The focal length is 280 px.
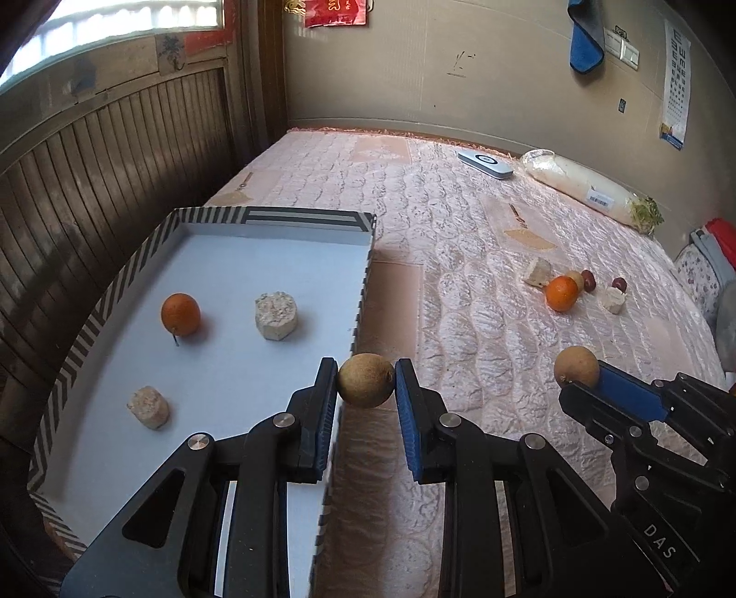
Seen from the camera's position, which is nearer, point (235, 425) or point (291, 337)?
point (235, 425)

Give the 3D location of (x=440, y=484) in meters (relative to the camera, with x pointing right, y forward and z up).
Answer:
(0.044, 0.134, -0.105)

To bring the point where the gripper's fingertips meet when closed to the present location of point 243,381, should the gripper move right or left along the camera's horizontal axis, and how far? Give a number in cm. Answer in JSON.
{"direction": "left", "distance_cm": 8.0}

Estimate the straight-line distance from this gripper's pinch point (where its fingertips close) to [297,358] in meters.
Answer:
0.071

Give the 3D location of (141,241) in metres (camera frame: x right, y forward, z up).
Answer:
(-0.343, 0.331, 0.092)

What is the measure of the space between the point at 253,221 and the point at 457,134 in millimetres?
669

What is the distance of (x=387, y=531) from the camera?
0.116 m

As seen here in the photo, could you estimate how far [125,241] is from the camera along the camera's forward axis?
0.297 m

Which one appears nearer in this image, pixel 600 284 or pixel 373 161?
pixel 600 284

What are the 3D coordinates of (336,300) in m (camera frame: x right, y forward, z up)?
(-0.022, 0.219, 0.000)

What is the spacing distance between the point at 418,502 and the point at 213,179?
627 millimetres

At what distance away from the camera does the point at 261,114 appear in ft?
1.884

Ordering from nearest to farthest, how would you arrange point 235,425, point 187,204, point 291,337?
point 235,425, point 291,337, point 187,204

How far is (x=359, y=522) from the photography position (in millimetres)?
120

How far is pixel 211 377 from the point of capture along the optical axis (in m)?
0.171

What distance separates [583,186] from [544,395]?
42.3 cm

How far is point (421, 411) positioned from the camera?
0.279 feet

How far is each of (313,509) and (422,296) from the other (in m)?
0.174

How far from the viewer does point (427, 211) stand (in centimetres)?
31.6

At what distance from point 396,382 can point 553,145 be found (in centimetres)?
90.2

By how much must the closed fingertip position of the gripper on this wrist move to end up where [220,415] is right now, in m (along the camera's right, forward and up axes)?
(-0.091, 0.023, -0.038)

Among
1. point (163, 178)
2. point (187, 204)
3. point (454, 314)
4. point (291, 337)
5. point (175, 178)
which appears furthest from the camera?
point (187, 204)

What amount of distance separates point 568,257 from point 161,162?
0.610 metres

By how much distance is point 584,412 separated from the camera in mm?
96

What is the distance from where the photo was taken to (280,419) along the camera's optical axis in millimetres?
78

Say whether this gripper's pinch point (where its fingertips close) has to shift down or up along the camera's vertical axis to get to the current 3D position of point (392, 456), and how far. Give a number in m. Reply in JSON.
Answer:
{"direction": "down", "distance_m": 0.055}

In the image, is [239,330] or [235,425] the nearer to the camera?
[235,425]
